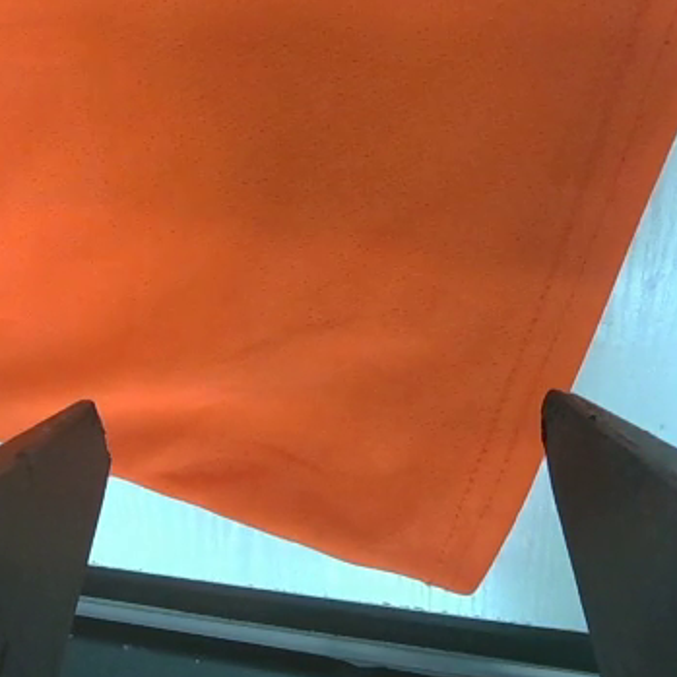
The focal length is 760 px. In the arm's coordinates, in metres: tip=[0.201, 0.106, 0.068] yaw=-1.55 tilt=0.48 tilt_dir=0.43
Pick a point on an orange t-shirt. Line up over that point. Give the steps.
Orange t-shirt: at (255, 146)
Where the gripper would land: (371, 294)
Error right in the picture ≈ -0.029 m
Error up in the picture ≈ 0.038 m
Picture right, in the arm's axes = (cos(yaw), sin(yaw)) = (cos(-1.55), sin(-1.55)) = (0.021, -1.000)
Picture up, in the arm's axes = (-sin(yaw), cos(yaw)) = (1.000, 0.021)
Move = error right × picture right + error up × picture up = -0.029 × (0.021, -1.000) + 0.038 × (1.000, 0.021) = (0.037, 0.030) m
Goal = tip + move = (0.201, 0.106) + (0.037, 0.030) = (0.238, 0.136) m
Length of the move = √(0.037² + 0.030²) = 0.048 m
Lined up before moving (within 0.02 m)? 0.048 ≥ 0.02, so no
